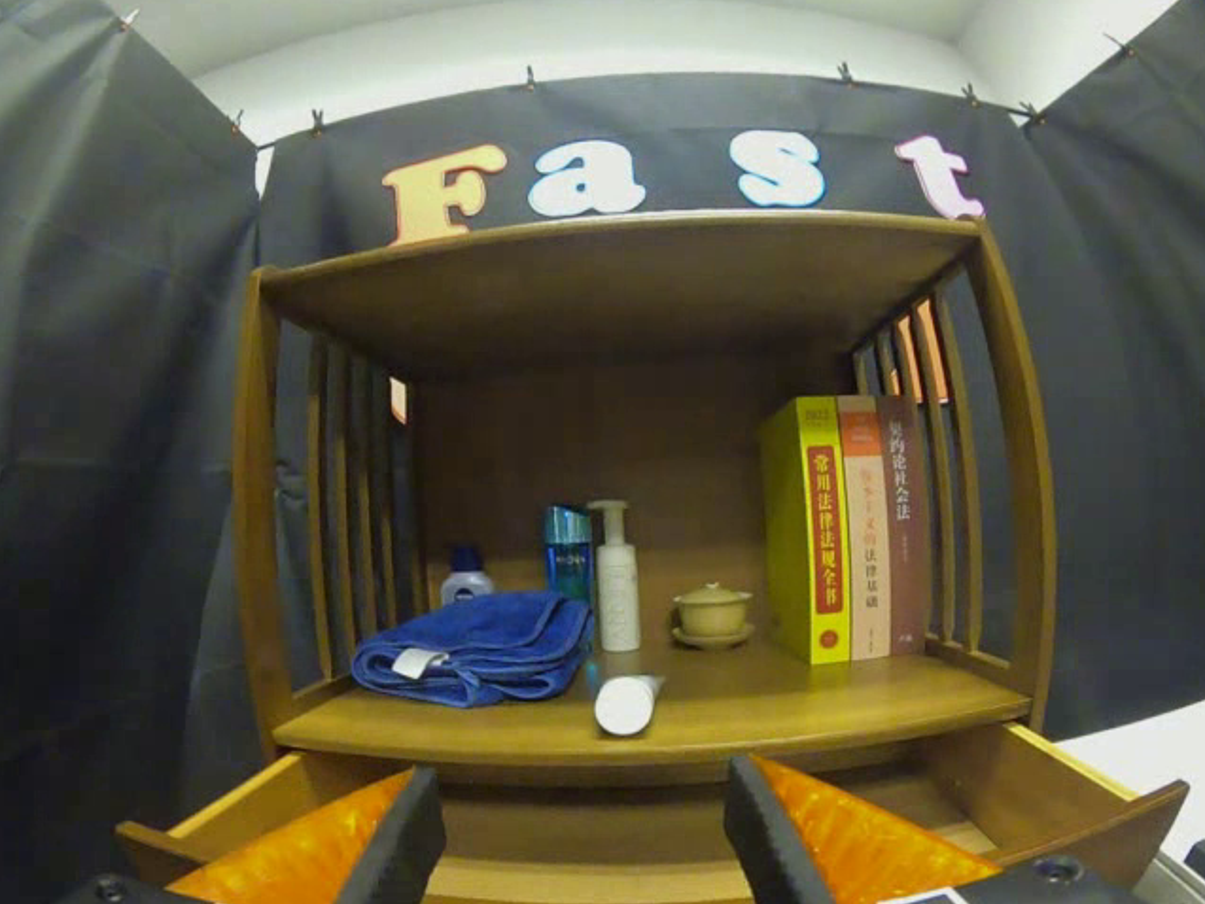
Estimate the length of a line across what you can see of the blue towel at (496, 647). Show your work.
Actual size ≈ 21.4 cm
Opposite edges: (350, 665), (587, 637)
Size in the image = √((587 - 350)² + (665 - 637)²) = 239 px
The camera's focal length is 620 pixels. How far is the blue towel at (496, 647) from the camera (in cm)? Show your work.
Depth = focal length · actual size / size in the image = 620 · 21.4 / 239 = 55.5 cm
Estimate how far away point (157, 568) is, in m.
0.865
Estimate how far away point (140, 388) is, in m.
0.852
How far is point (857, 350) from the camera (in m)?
0.705
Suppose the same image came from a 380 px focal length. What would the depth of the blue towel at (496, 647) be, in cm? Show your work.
Depth = focal length · actual size / size in the image = 380 · 21.4 / 239 = 34.0 cm
